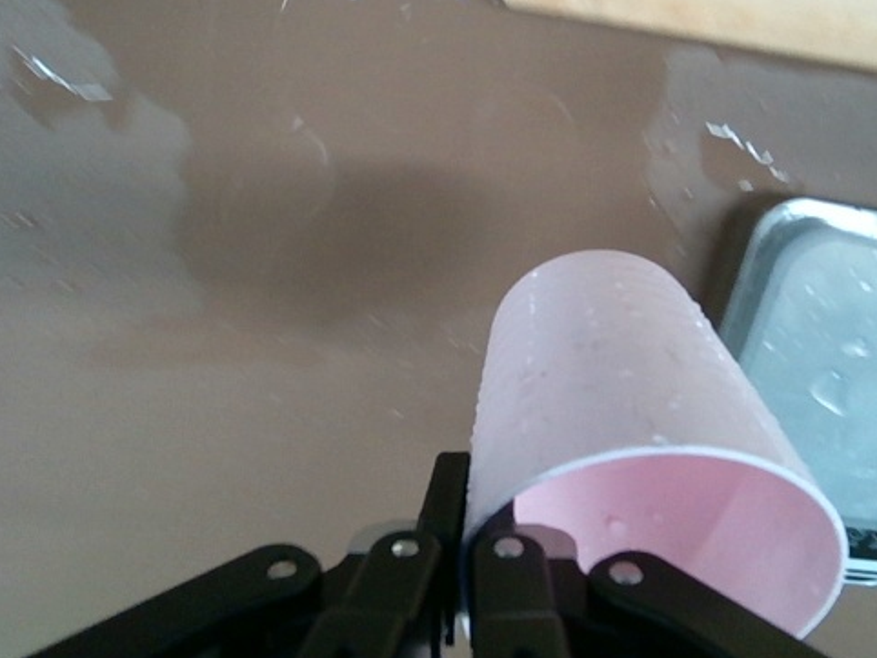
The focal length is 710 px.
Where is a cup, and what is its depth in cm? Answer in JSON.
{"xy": [624, 433], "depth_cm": 11.2}
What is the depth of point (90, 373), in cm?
32.6
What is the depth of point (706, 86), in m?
0.294
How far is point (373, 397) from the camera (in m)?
0.341
